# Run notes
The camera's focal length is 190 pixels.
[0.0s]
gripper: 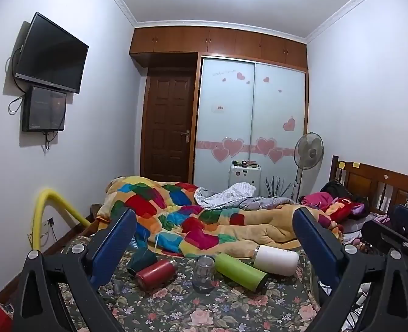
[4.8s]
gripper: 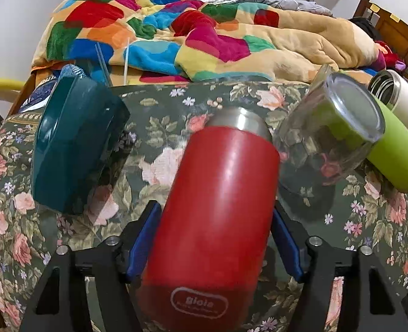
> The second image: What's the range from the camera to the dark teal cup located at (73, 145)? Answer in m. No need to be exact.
0.1m
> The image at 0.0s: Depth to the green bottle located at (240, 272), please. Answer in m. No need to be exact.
0.5m
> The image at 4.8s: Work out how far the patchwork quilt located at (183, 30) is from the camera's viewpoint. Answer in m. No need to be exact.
0.4m
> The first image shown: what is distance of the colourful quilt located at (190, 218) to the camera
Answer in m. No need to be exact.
1.0m
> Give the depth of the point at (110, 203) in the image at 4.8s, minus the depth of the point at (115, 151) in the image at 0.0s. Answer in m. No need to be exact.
-2.2m
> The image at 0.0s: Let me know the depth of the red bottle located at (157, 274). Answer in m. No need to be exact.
0.4m
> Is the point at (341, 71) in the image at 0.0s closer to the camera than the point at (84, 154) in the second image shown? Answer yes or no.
no
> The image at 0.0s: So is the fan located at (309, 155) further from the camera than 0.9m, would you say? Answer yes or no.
yes
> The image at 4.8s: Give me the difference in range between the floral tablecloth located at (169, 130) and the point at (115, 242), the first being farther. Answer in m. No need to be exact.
0.1m
